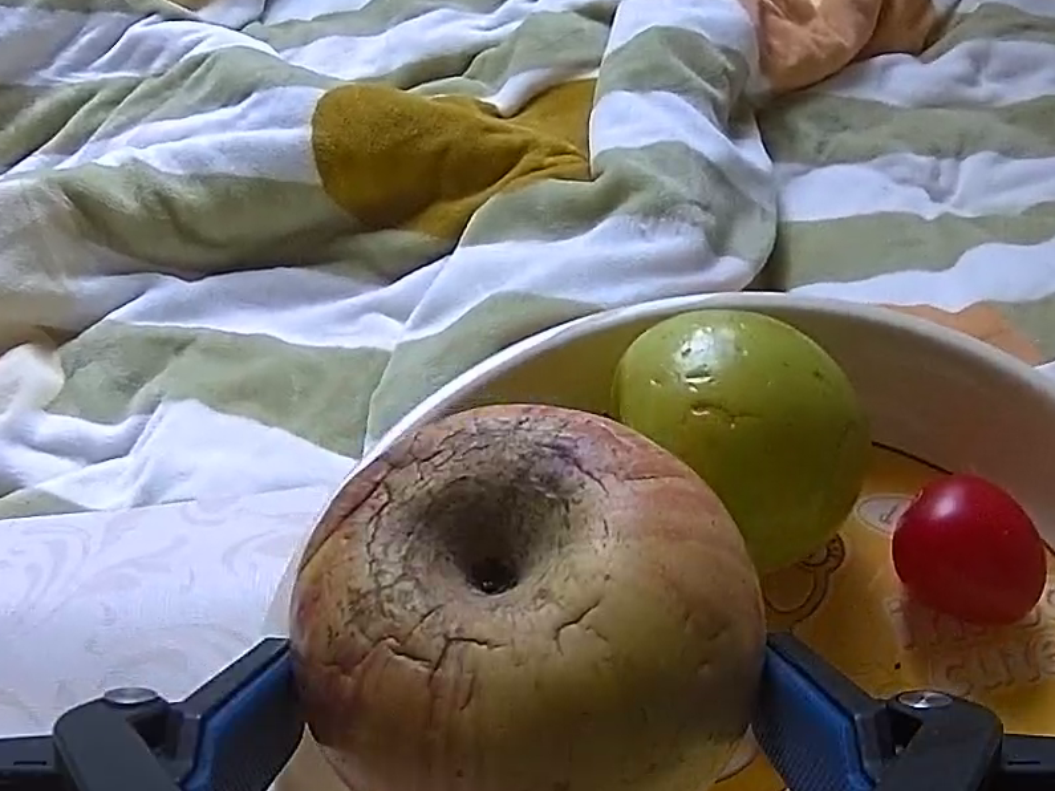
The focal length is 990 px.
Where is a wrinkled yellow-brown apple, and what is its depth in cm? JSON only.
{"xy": [527, 635], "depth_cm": 11.6}
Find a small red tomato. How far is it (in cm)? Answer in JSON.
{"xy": [966, 548], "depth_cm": 18.2}
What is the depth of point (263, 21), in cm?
75.9
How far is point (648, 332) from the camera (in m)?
0.197
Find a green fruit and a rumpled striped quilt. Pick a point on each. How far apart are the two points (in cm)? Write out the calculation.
Green fruit: at (738, 420), depth ≈ 17.7 cm
Rumpled striped quilt: at (212, 140), depth ≈ 56.2 cm
Gap across the image ≈ 28.8 cm
Depth gap = 56.2 − 17.7 = 38.5 cm
Distance = √(gap across the image² + depth gap²) = √(28.8² + 38.5²) = 48.1 cm
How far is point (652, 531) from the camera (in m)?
0.124
